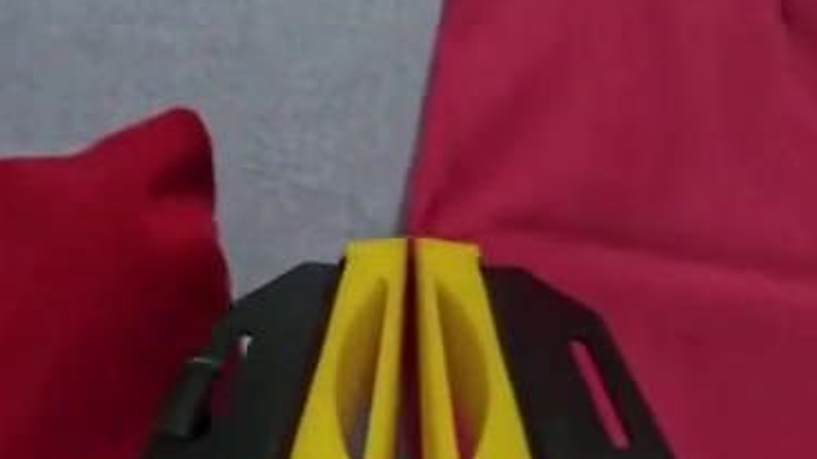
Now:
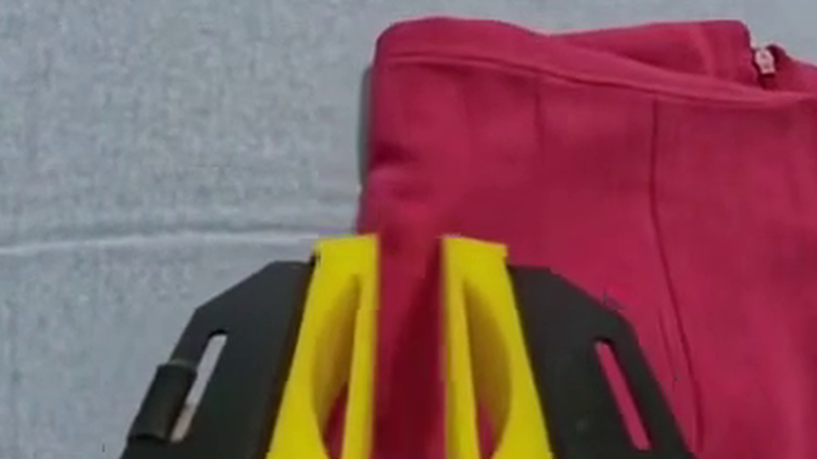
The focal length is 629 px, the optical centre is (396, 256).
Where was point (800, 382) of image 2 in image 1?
out of view
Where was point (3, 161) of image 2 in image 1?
out of view
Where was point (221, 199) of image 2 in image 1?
out of view
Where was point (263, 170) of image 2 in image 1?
out of view
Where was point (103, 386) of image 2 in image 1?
out of view
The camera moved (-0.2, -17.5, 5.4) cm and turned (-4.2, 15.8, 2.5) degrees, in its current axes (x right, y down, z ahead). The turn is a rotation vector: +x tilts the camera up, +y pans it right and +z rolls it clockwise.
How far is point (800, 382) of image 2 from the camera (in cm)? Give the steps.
In image 1: out of view, so can't triangulate
Estimated depth ≈ 20.1 cm
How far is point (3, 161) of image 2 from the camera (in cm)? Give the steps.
In image 1: out of view, so can't triangulate
Estimated depth ≈ 15.3 cm
